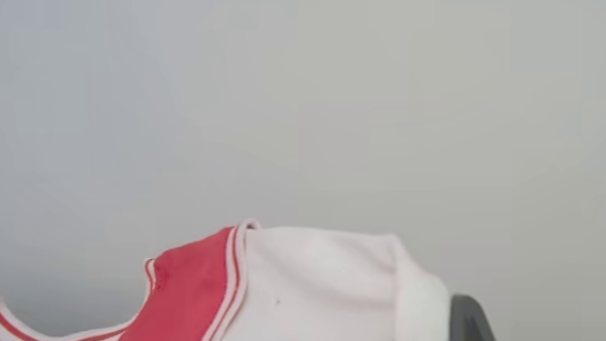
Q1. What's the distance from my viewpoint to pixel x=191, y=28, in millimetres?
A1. Approximately 403 mm.

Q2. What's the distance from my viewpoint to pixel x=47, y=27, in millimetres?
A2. Approximately 441 mm.

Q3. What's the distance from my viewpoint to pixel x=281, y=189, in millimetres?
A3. Approximately 451 mm.

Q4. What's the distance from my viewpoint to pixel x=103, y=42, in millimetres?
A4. Approximately 433 mm.

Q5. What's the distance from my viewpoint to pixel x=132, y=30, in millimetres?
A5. Approximately 419 mm.

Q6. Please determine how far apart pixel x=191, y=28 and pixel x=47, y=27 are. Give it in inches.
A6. It's about 4.3 in.

